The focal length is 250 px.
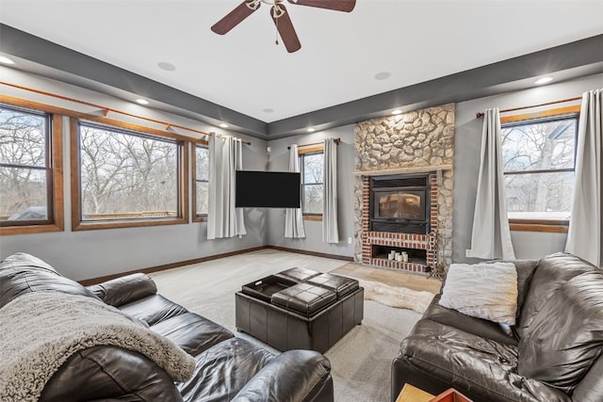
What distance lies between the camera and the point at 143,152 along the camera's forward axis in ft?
13.5

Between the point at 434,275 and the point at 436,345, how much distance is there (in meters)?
3.08

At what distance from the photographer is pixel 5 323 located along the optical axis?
73 cm

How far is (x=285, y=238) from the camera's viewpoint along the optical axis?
5863 millimetres

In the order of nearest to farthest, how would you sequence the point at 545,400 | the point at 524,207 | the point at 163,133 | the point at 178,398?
1. the point at 178,398
2. the point at 545,400
3. the point at 524,207
4. the point at 163,133

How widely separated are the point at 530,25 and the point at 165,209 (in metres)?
5.37

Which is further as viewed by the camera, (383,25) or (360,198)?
(360,198)

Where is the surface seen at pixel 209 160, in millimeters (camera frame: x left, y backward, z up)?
(1741, -4789, 768)

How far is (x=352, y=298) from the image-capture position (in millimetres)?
2285

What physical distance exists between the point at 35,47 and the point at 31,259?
2.57m

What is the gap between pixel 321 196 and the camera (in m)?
5.41

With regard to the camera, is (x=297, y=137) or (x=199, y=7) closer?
(x=199, y=7)

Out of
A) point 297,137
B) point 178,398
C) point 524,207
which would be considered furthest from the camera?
point 297,137

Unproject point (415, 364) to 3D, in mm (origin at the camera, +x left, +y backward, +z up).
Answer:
(-529, -1169, -758)

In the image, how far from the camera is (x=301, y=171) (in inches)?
222

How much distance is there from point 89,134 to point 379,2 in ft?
13.1

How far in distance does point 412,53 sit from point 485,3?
0.81m

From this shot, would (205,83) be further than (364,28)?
Yes

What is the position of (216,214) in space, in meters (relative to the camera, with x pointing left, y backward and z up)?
(1.63, -4.84, -0.25)

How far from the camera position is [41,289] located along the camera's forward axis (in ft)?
3.42

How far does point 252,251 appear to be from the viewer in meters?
5.74

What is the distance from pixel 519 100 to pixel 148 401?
15.6ft

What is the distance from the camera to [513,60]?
313cm
